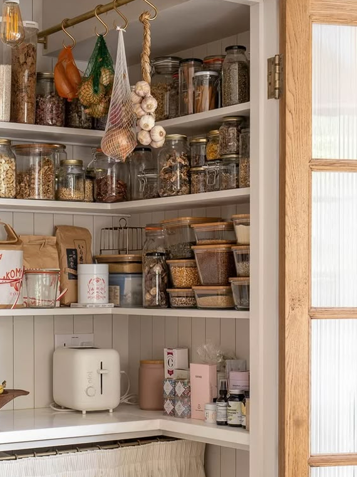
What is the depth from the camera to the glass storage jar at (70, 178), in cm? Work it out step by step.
Edge pixels: (70, 159), (70, 201)
Actual size across the line of sight ≈ 16.8 cm
Size in the image = 201 - 159 = 42 px
Focal length ≈ 810 px
Distance = focal length × actual size / size in the image = 810 × 16.8 / 42 = 324.0 cm
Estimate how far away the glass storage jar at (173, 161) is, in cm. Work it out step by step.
Edge pixels: (172, 134), (174, 196)
Actual size across the line of sight ≈ 23.1 cm
Size in the image = √((174 - 172)² + (196 - 134)²) = 62 px
Distance = focal length × actual size / size in the image = 810 × 23.1 / 62 = 301.8 cm
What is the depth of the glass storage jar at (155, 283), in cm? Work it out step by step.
Edge pixels: (155, 251), (155, 308)
Actual size across the line of sight ≈ 22.1 cm
Size in the image = 308 - 251 = 57 px
Distance = focal length × actual size / size in the image = 810 × 22.1 / 57 = 314.1 cm
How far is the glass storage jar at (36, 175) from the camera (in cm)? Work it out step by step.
Edge pixels: (34, 143), (34, 200)
Actual size across the line of sight ≈ 21.7 cm
Size in the image = 200 - 143 = 57 px
Distance = focal length × actual size / size in the image = 810 × 21.7 / 57 = 308.4 cm
